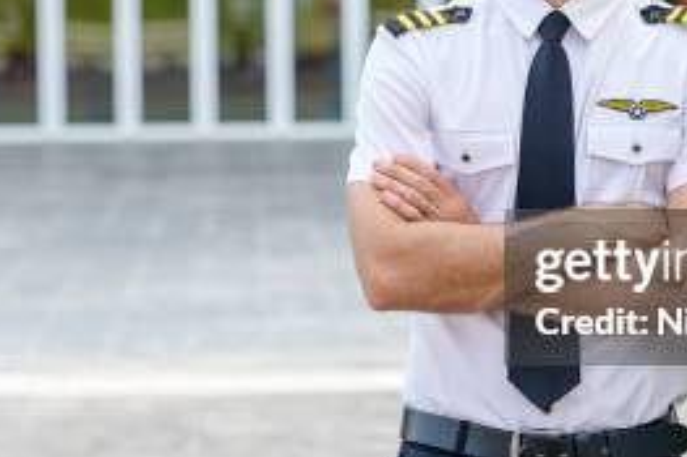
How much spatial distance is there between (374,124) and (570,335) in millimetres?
383

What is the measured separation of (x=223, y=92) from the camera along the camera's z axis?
25.0 metres

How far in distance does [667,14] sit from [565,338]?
1.52 feet

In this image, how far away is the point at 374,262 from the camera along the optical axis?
325 cm

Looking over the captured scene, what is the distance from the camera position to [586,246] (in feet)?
10.5

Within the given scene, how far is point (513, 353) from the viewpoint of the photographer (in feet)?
10.8

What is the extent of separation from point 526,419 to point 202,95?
21768 mm

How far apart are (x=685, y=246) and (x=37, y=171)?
18.6 metres

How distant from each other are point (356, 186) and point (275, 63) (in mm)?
21772

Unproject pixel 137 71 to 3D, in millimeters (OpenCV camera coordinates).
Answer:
(-2044, -1551, 24891)

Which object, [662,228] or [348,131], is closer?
[662,228]

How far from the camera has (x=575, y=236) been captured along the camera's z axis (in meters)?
3.20

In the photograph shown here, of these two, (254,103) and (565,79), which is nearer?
(565,79)

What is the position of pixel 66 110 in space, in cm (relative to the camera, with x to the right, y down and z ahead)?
(-275, -117, 2495)

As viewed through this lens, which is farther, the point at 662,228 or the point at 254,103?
the point at 254,103

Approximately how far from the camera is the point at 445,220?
3252 millimetres

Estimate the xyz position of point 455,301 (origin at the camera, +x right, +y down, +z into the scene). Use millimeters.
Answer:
(143, 93, 3216)

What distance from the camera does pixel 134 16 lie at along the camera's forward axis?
81.8 feet

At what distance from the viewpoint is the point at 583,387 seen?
3289mm

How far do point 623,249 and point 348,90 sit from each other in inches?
867

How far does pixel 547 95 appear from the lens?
3.29 metres
